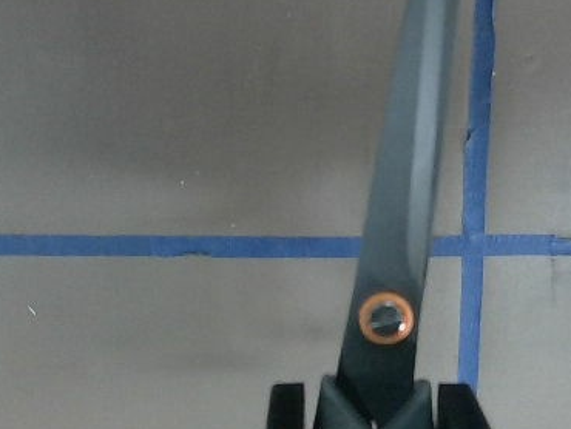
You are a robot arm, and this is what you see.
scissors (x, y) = [411, 190]
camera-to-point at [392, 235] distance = 0.14 metres.
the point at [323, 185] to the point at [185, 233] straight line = 0.07 metres.
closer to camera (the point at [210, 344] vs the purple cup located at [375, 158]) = Can't see any purple cup.
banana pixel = No banana in view.
